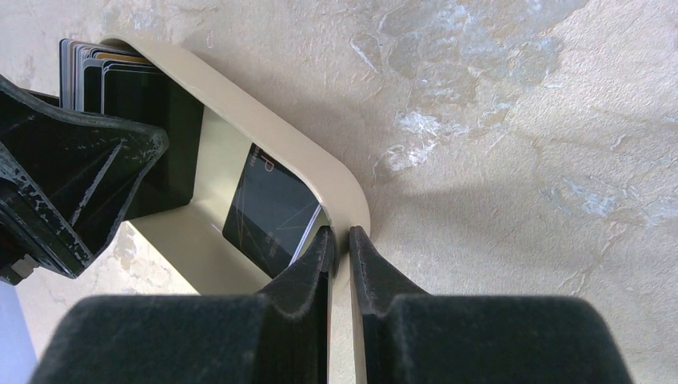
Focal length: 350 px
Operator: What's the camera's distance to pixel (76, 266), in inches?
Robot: Approximately 5.4 inches.
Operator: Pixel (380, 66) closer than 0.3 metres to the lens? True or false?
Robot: True.
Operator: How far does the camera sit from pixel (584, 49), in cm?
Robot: Approximately 12.4 centimetres.
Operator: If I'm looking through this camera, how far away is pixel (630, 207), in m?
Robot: Approximately 0.127 metres.
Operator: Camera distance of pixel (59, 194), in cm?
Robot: Approximately 13.4 centimetres.
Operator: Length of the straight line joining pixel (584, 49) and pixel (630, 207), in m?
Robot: Approximately 0.061 metres.
